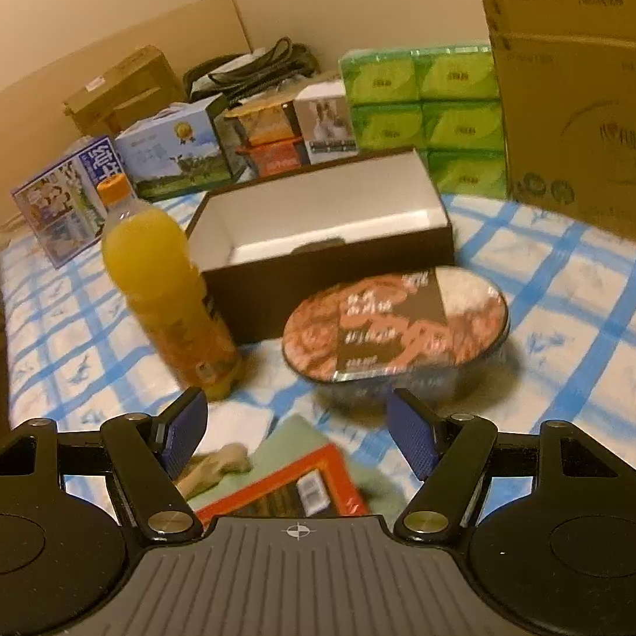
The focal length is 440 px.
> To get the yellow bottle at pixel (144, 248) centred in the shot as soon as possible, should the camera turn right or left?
left
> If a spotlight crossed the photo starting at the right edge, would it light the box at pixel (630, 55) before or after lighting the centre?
before
